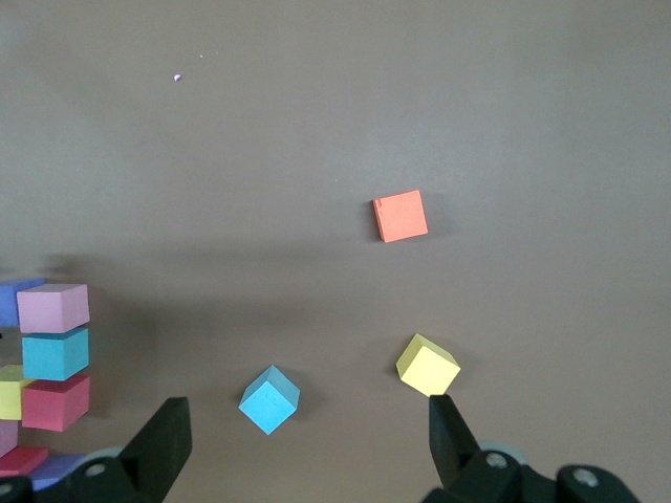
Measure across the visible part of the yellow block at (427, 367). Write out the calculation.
Actual size: about 7.7 cm
Edges: (404, 352), (450, 383)
Size in pixels = sqrt((450 - 404)^2 + (383 - 352)^2) = 55 px
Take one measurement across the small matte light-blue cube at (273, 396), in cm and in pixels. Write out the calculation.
Actual size: about 7.9 cm
Edges: (251, 419), (290, 380)
Size in pixels = sqrt((290 - 251)^2 + (419 - 380)^2) = 55 px
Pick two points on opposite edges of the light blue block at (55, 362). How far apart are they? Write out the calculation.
Actual size: about 6.6 cm
Edges: (54, 333), (57, 379)
Size in pixels = sqrt((57 - 54)^2 + (379 - 333)^2) = 46 px
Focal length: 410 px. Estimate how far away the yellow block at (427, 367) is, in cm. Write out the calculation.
Depth = focal length * actual size / size in pixels = 410 * 7.7 / 55 = 57.4 cm
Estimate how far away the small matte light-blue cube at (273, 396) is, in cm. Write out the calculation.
Depth = focal length * actual size / size in pixels = 410 * 7.9 / 55 = 58.9 cm
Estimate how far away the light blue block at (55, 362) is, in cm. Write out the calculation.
Depth = focal length * actual size / size in pixels = 410 * 6.6 / 46 = 58.8 cm
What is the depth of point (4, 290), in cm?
57.1
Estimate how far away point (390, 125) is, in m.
0.586
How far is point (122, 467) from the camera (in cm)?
10.3
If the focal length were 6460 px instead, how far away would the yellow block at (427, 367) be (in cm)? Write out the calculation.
Depth = focal length * actual size / size in pixels = 6460 * 7.7 / 55 = 904.4 cm
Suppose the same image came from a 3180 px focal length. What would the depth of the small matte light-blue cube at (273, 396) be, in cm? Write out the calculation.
Depth = focal length * actual size / size in pixels = 3180 * 7.9 / 55 = 456.8 cm
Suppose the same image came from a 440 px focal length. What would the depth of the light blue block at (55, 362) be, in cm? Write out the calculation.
Depth = focal length * actual size / size in pixels = 440 * 6.6 / 46 = 63.1 cm
